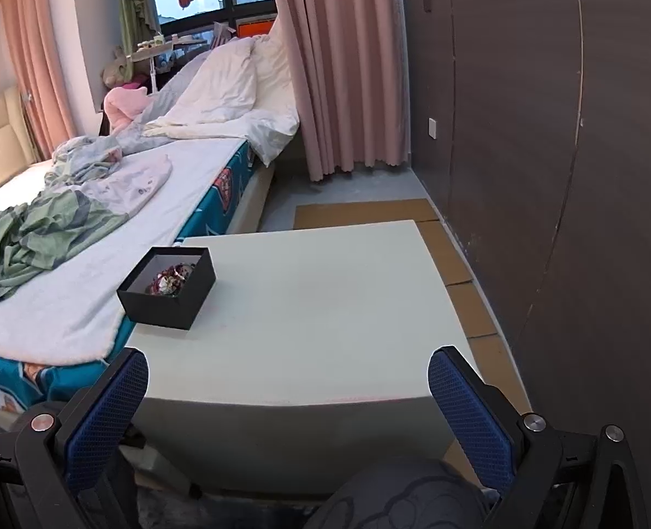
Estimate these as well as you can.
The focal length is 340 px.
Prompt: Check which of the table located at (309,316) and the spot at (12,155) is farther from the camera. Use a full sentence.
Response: Of the table located at (309,316) and the spot at (12,155), the one with the larger depth is the spot at (12,155).

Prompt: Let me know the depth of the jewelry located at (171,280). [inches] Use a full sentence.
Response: Relative to the camera, the jewelry located at (171,280) sits at a depth of 18.0 in.

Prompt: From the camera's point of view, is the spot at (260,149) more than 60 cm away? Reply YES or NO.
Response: YES

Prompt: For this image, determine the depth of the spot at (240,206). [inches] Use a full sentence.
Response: The range from the camera to the spot at (240,206) is 45.4 in.

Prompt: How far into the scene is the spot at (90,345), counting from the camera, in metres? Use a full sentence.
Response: The distance between the lens and the spot at (90,345) is 0.386 m.

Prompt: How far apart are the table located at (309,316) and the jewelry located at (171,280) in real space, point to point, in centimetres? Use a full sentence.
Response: Between the table located at (309,316) and the jewelry located at (171,280), the distance is 20.9 cm.

